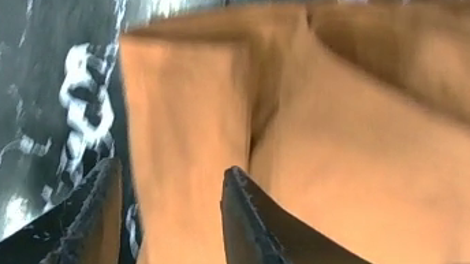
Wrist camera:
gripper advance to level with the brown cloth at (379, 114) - 2.1 centimetres
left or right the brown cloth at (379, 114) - Right
